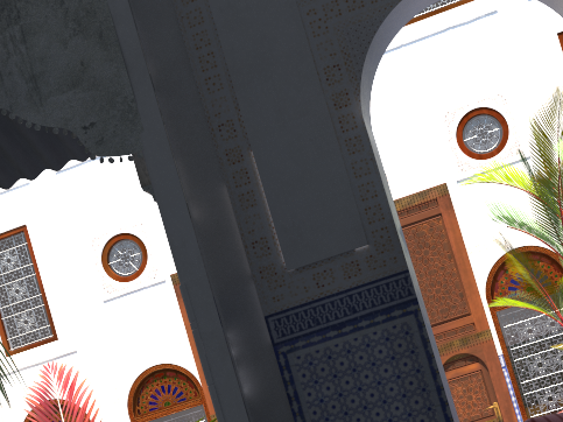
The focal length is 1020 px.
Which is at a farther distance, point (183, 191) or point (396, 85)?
point (396, 85)

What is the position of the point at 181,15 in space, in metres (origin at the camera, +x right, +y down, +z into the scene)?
(-0.30, -0.58, 3.33)

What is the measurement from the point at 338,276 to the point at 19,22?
1.14 metres

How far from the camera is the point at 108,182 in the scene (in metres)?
8.45

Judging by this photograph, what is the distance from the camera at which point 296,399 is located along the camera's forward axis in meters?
3.01

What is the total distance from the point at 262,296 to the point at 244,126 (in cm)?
52

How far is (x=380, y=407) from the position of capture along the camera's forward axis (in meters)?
2.94

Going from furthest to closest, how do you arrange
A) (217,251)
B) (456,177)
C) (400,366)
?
1. (456,177)
2. (217,251)
3. (400,366)

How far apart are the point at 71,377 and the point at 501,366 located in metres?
3.41

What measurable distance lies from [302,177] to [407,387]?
70 cm

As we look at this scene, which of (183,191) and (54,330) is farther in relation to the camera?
(54,330)

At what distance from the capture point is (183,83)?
3.30 metres

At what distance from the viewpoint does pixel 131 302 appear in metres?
8.22

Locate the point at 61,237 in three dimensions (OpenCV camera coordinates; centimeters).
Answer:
(-175, 23, 847)

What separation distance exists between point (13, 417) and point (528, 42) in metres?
4.95

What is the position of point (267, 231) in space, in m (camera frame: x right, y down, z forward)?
(-0.04, 0.06, 3.13)

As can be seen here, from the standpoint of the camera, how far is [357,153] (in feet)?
10.2

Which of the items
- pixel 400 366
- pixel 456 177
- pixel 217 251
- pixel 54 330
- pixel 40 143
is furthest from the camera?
pixel 54 330

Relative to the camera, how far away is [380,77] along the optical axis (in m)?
8.01

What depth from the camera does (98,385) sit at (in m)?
8.16

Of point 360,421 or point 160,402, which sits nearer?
point 360,421

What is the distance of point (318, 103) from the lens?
3.15 metres

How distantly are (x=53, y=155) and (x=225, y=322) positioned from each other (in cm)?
132
